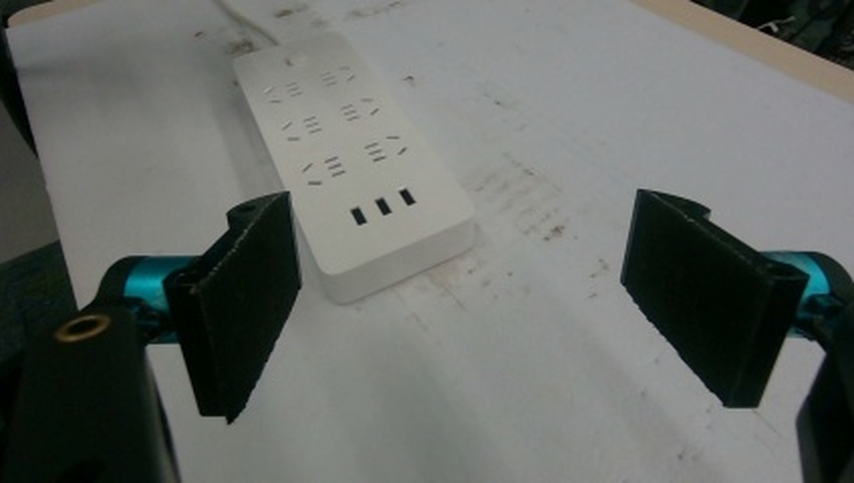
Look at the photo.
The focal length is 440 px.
**gripper aperture needed for the white power strip?
(a) 4.3 cm
(b) 8.3 cm
(c) 1.1 cm
(d) 2.2 cm**
b

**Estimate the camera's range to the white power strip.
(a) 22.9 cm
(b) 10.9 cm**
a

